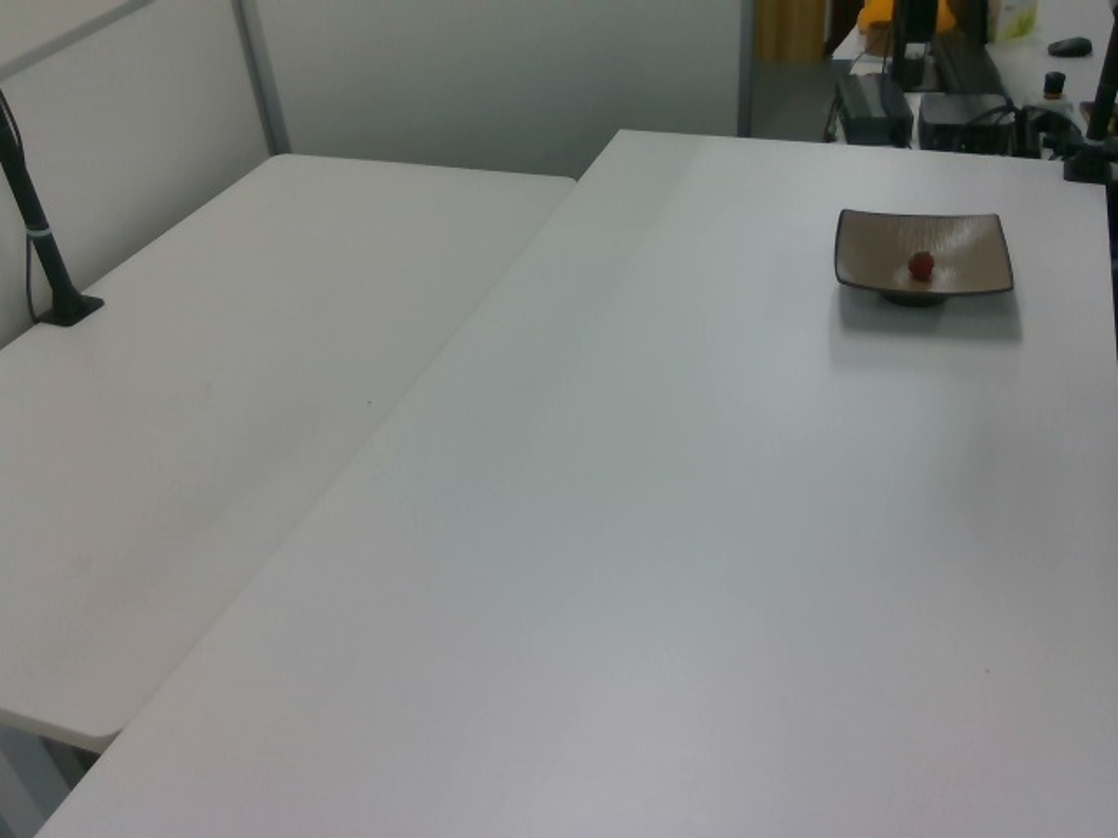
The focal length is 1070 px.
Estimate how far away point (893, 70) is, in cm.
107.6
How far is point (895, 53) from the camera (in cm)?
107.0
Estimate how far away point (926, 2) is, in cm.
94.6
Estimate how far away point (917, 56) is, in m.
0.976
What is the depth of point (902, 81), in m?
0.992
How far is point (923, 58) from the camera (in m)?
0.982
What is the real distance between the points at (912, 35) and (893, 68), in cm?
12.2
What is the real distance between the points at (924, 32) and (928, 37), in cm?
0.6
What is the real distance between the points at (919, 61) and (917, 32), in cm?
3.2
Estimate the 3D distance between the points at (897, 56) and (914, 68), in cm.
10.0
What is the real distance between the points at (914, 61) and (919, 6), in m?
0.050
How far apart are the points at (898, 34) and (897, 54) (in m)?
0.020
